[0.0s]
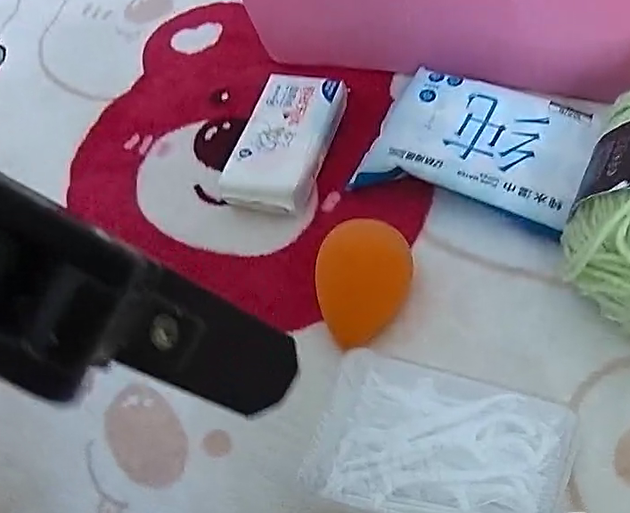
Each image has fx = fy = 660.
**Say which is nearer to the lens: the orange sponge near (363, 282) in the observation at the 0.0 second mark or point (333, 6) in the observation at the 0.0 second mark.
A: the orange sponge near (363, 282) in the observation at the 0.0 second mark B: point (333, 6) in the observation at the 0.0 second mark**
A

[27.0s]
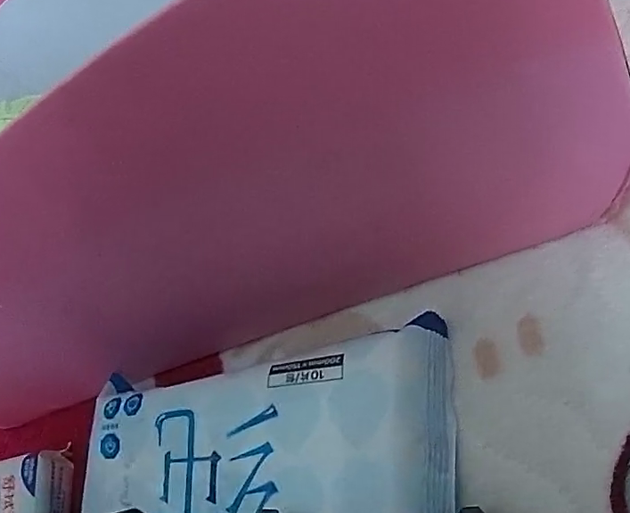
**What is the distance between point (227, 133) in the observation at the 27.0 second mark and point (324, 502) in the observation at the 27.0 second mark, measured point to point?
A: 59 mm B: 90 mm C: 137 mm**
B

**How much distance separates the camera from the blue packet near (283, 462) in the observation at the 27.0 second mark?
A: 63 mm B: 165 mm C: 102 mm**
B

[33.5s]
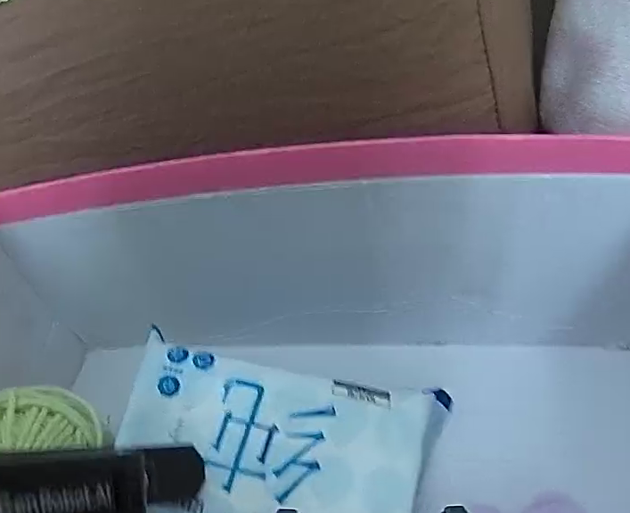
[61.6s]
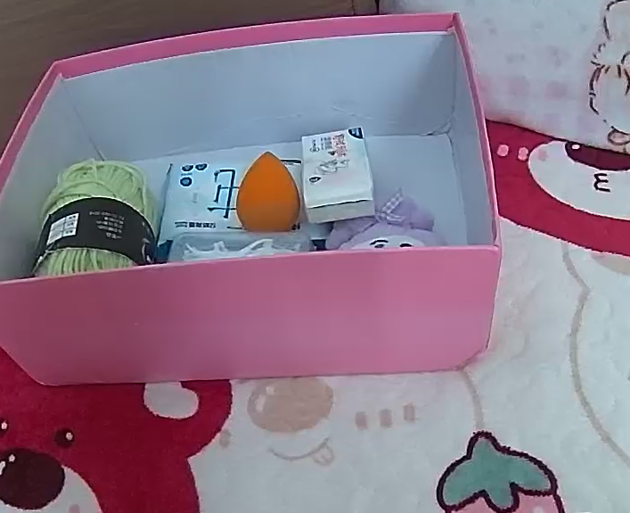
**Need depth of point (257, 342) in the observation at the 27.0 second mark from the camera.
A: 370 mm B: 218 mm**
B

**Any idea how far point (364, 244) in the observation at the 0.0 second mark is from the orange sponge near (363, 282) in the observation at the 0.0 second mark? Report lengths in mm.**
16 mm

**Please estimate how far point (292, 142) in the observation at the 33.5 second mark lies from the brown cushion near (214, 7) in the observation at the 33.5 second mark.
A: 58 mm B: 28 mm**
A

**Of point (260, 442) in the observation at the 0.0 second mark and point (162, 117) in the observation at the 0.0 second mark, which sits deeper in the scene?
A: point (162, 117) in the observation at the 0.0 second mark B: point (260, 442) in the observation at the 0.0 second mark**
A

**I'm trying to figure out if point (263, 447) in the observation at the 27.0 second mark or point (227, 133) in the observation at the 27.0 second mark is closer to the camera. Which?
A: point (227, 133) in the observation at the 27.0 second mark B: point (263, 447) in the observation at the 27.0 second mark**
A

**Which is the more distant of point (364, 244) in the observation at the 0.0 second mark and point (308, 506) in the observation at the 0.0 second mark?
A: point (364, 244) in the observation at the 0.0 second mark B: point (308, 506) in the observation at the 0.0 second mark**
A

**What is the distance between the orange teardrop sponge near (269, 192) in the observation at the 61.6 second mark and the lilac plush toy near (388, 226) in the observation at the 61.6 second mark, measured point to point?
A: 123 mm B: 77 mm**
B

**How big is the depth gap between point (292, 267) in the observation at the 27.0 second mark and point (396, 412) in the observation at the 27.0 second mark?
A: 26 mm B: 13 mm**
A

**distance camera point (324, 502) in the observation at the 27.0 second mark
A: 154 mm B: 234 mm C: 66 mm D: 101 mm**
A

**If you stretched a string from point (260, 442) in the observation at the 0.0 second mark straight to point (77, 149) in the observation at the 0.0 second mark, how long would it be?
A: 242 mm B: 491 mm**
A

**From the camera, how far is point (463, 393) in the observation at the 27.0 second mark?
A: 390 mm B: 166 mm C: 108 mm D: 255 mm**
B

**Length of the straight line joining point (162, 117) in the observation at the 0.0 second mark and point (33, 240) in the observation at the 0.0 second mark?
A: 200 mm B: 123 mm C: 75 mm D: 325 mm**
D

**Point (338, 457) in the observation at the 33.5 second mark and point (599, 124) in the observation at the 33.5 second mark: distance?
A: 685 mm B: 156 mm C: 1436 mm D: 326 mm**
B

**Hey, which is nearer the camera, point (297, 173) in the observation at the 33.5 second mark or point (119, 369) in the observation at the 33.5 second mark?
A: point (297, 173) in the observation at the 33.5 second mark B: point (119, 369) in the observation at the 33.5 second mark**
A

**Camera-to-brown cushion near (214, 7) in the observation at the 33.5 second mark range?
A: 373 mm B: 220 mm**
B

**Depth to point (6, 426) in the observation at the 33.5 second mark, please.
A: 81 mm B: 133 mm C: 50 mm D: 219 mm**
D

